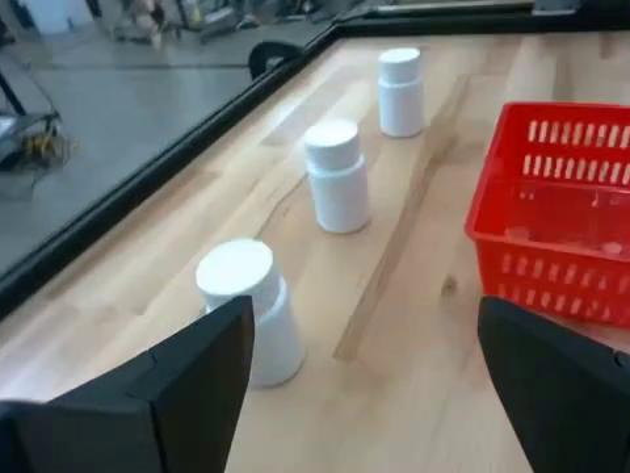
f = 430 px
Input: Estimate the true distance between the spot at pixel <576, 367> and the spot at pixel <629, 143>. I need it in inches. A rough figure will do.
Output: 11 in.
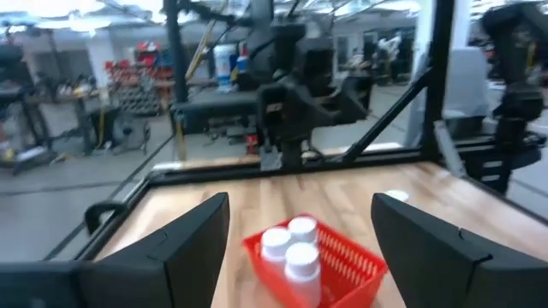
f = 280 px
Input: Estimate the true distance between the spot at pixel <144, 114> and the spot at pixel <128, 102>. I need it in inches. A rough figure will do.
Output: 11 in.
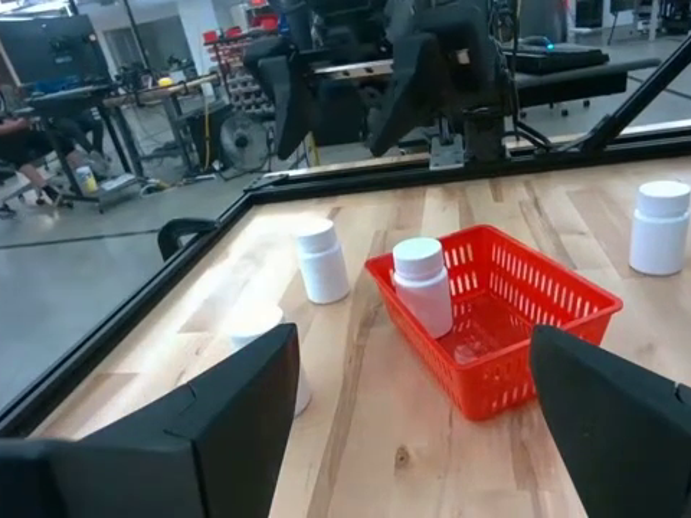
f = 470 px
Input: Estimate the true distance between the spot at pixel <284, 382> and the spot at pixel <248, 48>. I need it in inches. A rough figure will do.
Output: 13 in.
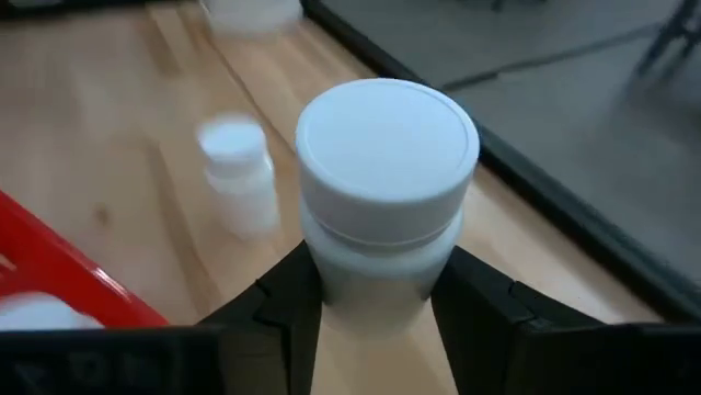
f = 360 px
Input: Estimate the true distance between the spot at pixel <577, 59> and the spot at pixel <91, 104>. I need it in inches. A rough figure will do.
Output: 114 in.
